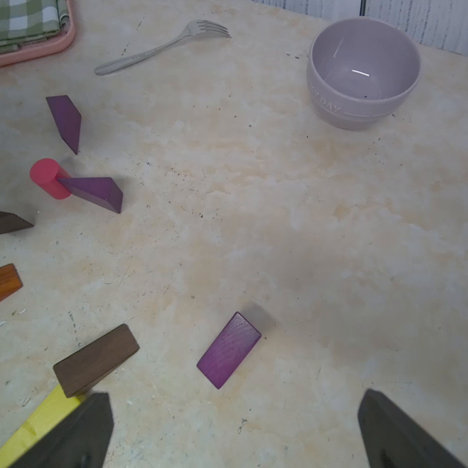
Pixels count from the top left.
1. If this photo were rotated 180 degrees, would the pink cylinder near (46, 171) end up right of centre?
Yes
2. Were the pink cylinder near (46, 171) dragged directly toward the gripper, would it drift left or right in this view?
Right
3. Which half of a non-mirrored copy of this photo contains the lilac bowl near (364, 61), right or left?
Right
